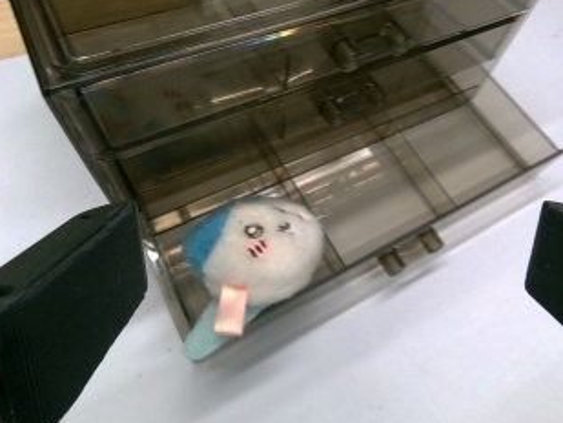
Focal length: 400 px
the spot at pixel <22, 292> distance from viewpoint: 6.1 cm.
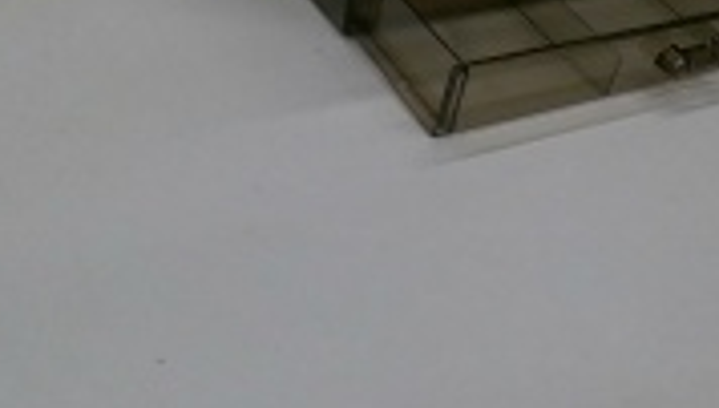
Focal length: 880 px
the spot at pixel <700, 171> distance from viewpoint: 32.0 cm.
